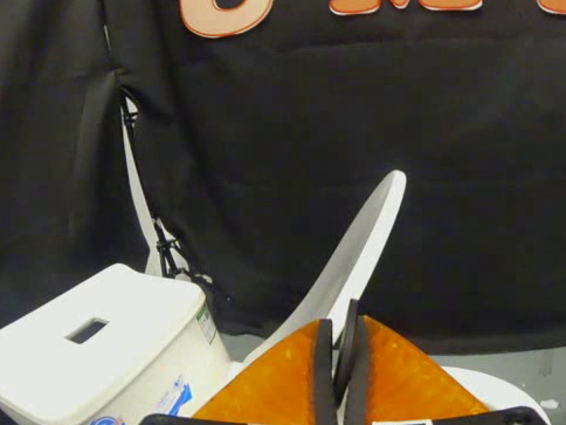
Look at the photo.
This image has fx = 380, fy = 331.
Judging by depth only, is the spot at pixel (191, 238) nearer to the viewer than the spot at pixel (439, 84)? no
Judging by depth only, is the spot at pixel (470, 295) nearer to the viewer than the spot at pixel (484, 79)? no
Distance, the spot at pixel (439, 84) to the spot at pixel (551, 288)? No need to be exact. roughly 0.82 m
